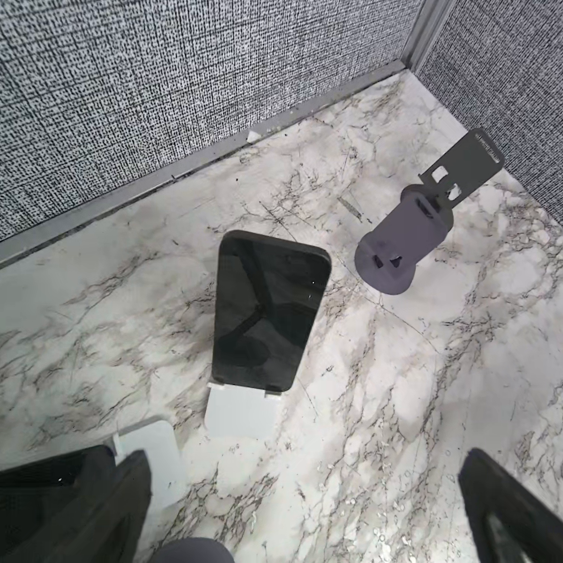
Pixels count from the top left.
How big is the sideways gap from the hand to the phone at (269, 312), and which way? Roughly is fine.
Left 1 in.

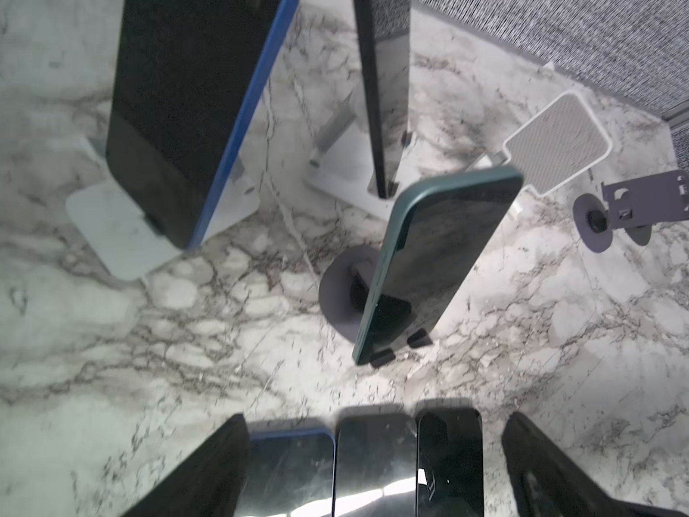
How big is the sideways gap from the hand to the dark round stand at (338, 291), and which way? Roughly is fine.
Left 1 in.

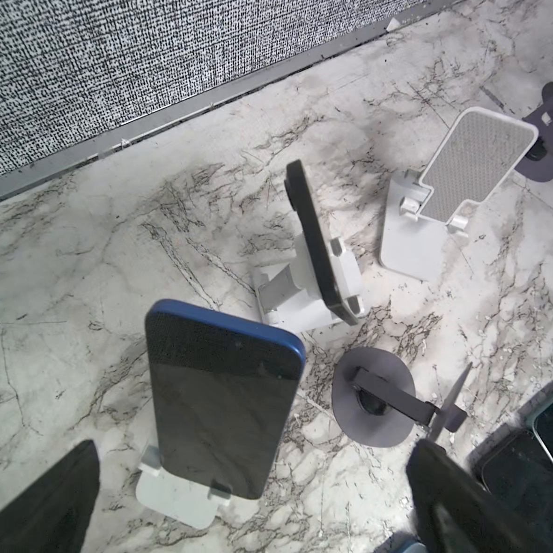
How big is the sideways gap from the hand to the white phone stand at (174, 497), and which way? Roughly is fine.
Left 2 in.

